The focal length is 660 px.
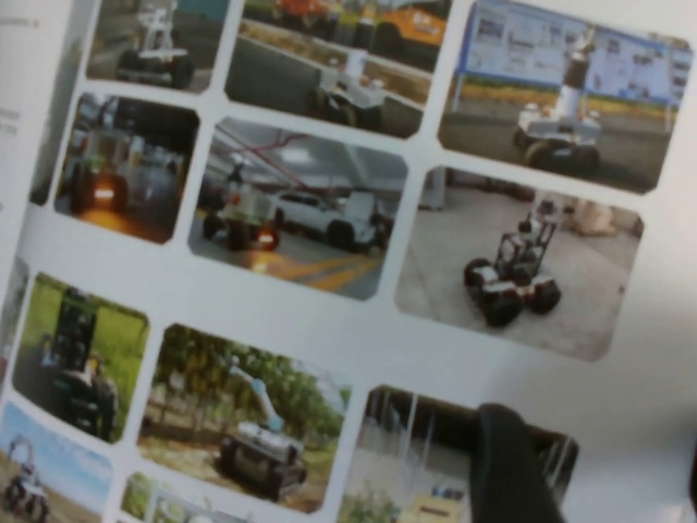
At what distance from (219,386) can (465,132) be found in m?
0.068

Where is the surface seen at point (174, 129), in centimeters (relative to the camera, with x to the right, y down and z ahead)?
(-3.5, -3.0, 13.7)

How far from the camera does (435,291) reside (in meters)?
0.123

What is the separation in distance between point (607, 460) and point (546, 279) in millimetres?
33

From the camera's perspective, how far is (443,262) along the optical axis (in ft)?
0.402

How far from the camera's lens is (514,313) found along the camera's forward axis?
0.120 meters

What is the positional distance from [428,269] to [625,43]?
5.2 centimetres

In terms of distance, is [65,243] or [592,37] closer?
[592,37]

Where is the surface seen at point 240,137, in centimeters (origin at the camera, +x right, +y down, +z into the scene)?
(-2.1, -2.8, 13.2)

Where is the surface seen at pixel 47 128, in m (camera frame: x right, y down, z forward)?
(-0.067, -0.033, 0.150)

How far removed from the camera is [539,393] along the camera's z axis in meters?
0.119

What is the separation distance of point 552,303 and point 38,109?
0.392ft

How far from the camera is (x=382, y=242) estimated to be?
0.125 metres

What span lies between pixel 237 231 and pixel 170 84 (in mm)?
35

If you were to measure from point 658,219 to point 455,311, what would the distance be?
0.038 m

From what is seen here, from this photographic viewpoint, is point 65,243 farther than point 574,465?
Yes

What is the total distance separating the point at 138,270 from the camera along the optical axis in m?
0.138

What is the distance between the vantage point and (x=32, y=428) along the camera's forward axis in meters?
0.146

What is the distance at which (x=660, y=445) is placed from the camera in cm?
11.4

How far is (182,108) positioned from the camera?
136mm
